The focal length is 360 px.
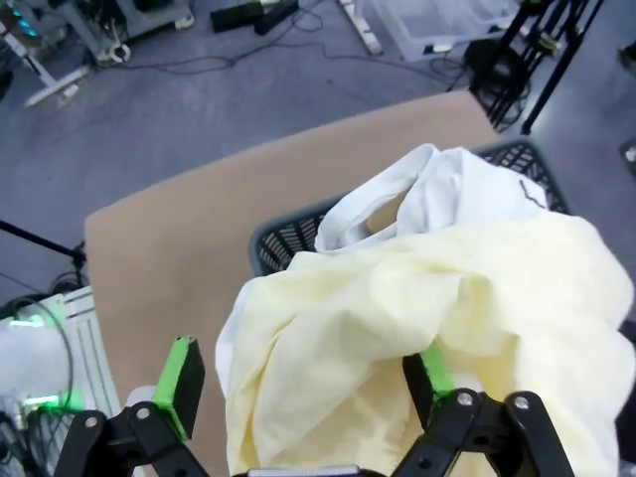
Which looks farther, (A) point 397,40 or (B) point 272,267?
(A) point 397,40

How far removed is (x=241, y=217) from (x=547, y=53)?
0.968 m

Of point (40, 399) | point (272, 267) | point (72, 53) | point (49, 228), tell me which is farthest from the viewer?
point (72, 53)

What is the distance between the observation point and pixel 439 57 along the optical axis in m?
1.513

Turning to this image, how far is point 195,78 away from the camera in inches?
59.82

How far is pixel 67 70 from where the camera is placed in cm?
161.7

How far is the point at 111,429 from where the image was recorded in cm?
8.6

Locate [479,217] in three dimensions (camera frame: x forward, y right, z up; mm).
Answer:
(212, 101, 19)

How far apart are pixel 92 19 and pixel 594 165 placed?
108.59 inches

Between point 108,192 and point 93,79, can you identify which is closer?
point 108,192

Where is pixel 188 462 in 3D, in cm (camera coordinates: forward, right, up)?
(7.5, -3.3, -5.4)

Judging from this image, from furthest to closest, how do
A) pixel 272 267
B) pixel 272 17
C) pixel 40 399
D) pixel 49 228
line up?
pixel 272 17 → pixel 49 228 → pixel 40 399 → pixel 272 267

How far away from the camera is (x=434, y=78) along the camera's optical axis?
4.885ft

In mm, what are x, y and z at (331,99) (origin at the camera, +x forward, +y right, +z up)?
(1462, 54, 630)

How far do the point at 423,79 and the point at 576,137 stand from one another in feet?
2.724

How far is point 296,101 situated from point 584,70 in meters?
1.709

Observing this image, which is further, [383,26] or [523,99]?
[383,26]

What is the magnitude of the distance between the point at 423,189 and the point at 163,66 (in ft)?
5.880

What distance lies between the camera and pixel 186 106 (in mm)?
1478

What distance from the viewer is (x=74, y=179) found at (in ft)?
4.671

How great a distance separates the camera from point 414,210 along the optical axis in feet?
0.776

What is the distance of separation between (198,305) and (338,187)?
22.3 centimetres

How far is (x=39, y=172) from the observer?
145.2 centimetres
